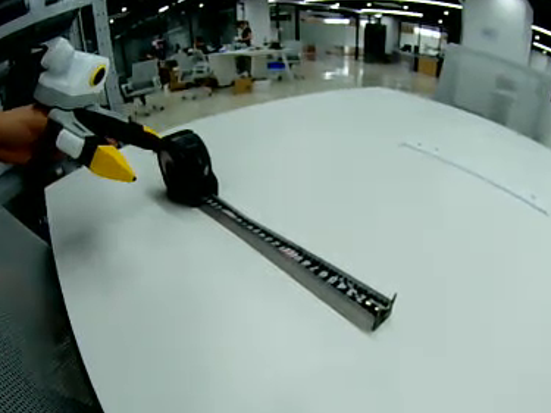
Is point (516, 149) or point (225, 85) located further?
point (225, 85)

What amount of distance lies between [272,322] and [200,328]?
0.178 ft

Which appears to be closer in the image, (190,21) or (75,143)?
(75,143)

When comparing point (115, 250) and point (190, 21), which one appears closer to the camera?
point (115, 250)

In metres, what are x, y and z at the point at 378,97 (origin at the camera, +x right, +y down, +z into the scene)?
(0.302, -0.343, 0.874)

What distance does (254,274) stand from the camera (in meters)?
0.26

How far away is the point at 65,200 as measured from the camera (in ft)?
1.39

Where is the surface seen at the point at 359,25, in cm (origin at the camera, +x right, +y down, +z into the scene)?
(162.6, -384.4, 552.0)

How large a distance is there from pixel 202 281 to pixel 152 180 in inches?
9.35

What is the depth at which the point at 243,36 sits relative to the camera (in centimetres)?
521.0

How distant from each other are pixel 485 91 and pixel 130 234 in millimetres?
1208

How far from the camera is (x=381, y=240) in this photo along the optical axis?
11.63 inches

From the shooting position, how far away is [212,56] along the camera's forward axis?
14.489 feet

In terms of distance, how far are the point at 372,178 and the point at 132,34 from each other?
5.99 m

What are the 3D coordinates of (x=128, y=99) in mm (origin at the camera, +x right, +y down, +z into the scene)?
(-2218, -1749, 4235)

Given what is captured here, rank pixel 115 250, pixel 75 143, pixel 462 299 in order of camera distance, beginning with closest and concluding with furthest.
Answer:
pixel 462 299 → pixel 75 143 → pixel 115 250

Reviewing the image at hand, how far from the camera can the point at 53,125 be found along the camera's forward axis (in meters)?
0.26

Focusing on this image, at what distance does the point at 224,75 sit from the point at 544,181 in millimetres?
4730

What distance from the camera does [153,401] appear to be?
0.16m

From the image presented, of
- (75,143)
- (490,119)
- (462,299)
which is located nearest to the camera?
(462,299)

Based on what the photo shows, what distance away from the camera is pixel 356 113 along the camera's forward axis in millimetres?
686

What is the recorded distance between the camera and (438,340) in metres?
0.19

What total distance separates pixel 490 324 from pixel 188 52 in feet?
18.41
